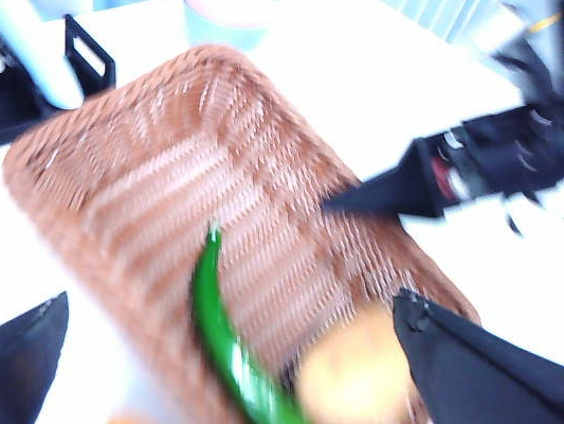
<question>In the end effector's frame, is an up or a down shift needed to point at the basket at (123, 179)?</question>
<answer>down</answer>
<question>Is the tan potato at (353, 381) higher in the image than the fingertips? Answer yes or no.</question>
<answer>no</answer>
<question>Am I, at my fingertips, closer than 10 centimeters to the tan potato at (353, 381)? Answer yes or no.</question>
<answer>yes</answer>
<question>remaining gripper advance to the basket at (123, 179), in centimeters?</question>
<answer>28.0 centimeters</answer>
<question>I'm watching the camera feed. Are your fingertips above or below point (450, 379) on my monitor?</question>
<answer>above</answer>
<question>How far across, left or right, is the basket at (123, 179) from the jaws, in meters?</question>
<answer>0.095 meters to the left</answer>
